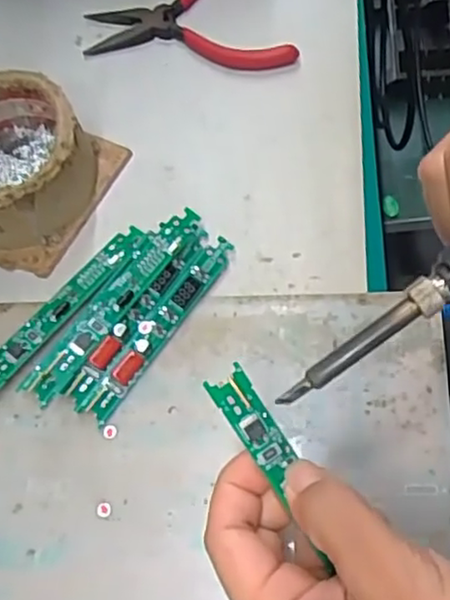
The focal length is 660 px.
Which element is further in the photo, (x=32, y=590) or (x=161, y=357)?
(x=161, y=357)

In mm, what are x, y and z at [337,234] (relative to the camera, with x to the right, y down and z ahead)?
(57, -33, 334)

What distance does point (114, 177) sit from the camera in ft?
1.21

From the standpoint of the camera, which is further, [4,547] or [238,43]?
[238,43]

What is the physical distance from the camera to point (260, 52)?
38.2 cm

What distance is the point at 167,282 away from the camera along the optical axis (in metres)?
0.33

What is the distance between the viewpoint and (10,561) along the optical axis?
0.29 m

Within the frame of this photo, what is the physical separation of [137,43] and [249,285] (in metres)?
0.17

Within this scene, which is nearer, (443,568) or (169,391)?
(443,568)

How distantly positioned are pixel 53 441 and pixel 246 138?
19.1 cm

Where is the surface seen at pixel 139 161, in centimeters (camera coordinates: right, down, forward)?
(-4.6, -7.5, 37.3)

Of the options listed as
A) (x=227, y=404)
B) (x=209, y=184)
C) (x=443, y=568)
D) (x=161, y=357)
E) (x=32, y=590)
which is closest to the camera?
(x=443, y=568)

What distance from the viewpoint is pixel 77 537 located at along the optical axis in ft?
0.95

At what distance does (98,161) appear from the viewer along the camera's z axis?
37.5 centimetres

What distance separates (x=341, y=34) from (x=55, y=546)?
12.35 inches

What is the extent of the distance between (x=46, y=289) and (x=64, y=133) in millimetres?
78

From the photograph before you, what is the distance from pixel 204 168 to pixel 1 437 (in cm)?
17.3

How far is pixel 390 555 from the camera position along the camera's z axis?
0.20 meters

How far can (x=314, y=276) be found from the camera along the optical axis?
0.33 m

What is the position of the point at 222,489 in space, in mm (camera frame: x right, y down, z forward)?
(-1, 69, 236)

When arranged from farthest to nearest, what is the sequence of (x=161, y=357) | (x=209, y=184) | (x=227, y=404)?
(x=209, y=184) > (x=161, y=357) > (x=227, y=404)

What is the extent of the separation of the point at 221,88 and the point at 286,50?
0.04 metres

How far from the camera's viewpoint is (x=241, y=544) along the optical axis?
0.729 ft
